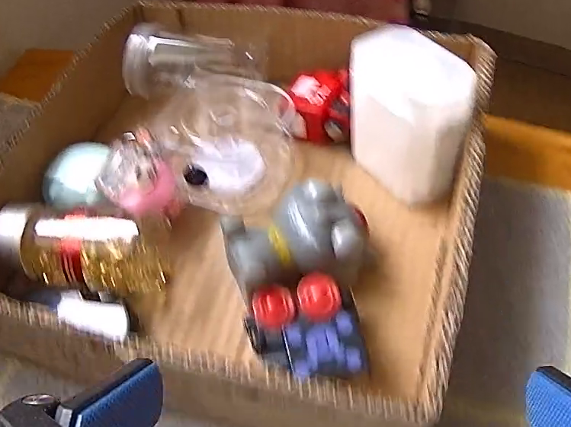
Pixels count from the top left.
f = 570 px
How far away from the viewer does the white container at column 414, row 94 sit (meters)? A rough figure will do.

Approximately 0.28 m.

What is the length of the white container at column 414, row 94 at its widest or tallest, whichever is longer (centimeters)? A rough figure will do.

About 10 cm, I think.

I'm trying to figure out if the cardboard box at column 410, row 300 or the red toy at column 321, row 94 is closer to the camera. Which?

Going with the cardboard box.

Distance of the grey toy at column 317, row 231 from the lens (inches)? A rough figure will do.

10 in or so.

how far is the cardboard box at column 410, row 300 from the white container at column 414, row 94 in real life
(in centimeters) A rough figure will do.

~11 cm

